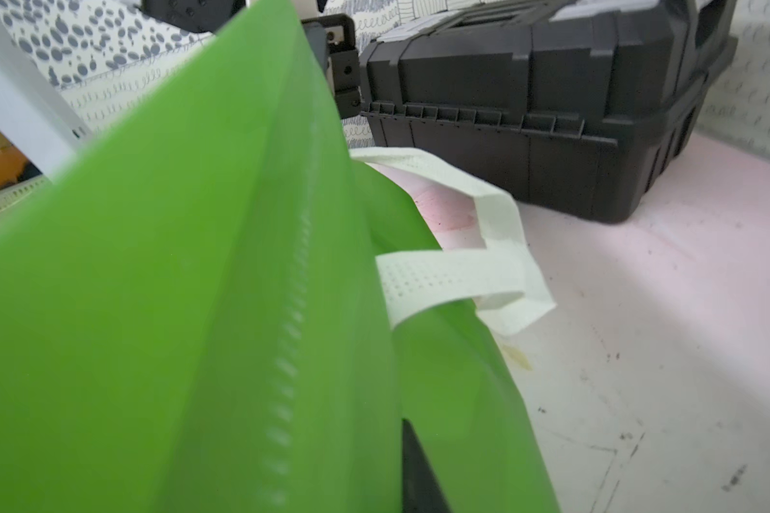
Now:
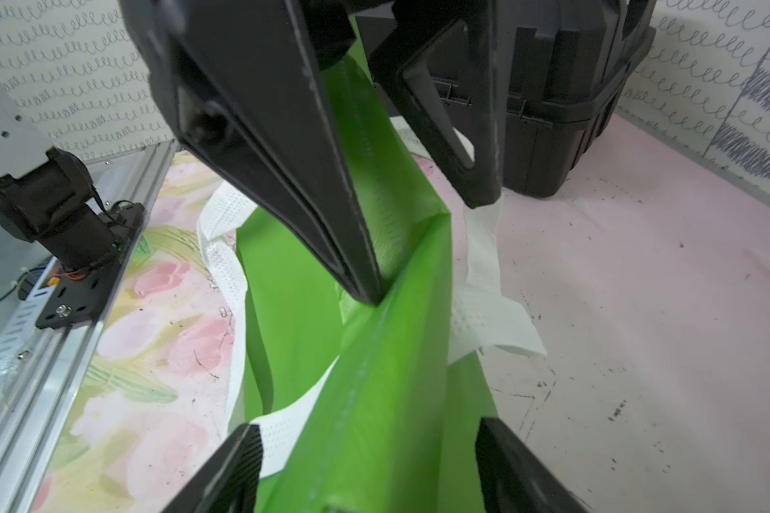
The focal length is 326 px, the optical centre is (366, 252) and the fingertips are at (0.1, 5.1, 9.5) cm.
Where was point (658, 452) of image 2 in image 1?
out of view
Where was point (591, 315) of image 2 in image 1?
[687, 356]
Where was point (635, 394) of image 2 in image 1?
[758, 457]
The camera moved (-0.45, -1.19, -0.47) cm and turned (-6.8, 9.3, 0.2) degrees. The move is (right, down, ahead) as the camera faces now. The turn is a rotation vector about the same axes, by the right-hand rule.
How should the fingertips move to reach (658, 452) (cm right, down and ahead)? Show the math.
Match in image 1: out of view, so can't triangulate
Estimated depth ≈ 21.4 cm
Right of the camera ≈ 19.3 cm
Down from the camera ≈ 12.3 cm
From the fingertips = (right, down, depth) - fingertips = (19.3, 12.3, 21.4) - (0.1, 5.1, 9.5) = (19.2, 7.2, 11.9) cm
Is that point where the fingertips would close? no
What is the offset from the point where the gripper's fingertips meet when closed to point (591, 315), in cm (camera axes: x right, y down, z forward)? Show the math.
Match in image 1: (687, 356)
Lens distortion: small, but non-square pixels can throw off triangulation
Estimated depth ≈ 28.2 cm
Right of the camera ≈ 19.6 cm
Down from the camera ≈ 5.1 cm
From the fingertips = (right, down, depth) - fingertips = (19.6, 5.1, 28.2) - (0.1, 5.1, 9.5) = (19.5, 0.0, 18.7) cm
Is that point where the fingertips would close? no
